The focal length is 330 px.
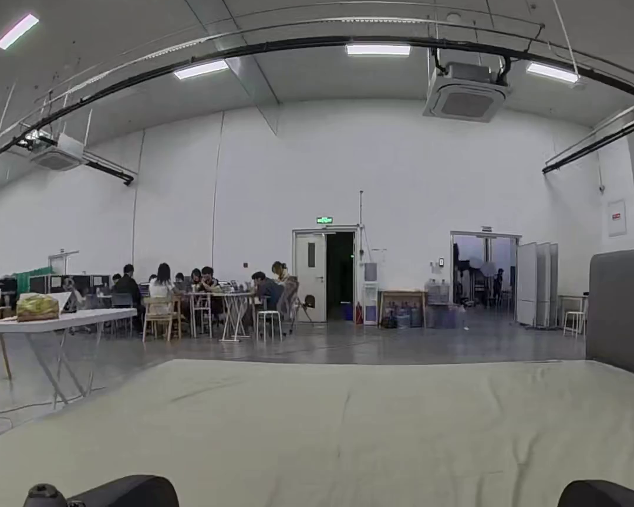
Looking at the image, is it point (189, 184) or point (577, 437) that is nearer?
point (577, 437)

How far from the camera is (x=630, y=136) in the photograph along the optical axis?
5453 mm

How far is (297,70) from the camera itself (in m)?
6.73

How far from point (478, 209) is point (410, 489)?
784.8cm

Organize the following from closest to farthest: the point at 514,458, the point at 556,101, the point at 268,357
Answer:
the point at 514,458, the point at 268,357, the point at 556,101

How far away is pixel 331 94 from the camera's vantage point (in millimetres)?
7685

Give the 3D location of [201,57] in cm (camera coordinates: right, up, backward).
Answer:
(-155.9, 258.0, -381.8)

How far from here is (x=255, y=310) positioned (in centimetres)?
552.5

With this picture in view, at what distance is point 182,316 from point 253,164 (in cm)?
415.9

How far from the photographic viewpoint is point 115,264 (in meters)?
8.34

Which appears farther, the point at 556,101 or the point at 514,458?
the point at 556,101

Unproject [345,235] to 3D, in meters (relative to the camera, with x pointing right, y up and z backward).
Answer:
(0.648, 0.421, -7.751)

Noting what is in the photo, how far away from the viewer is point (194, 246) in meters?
8.09

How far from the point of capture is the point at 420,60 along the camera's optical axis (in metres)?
6.06

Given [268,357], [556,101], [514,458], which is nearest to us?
[514,458]

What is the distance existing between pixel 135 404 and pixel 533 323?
286.65 inches

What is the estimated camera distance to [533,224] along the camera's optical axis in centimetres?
698.7

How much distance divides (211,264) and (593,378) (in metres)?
7.98

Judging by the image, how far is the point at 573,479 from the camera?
34.6cm

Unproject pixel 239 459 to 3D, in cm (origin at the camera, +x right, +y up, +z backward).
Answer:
(-16.1, -37.8, -54.1)

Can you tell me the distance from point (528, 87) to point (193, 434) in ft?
27.95

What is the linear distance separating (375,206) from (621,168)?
250.69 inches

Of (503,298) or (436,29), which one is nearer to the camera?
(436,29)
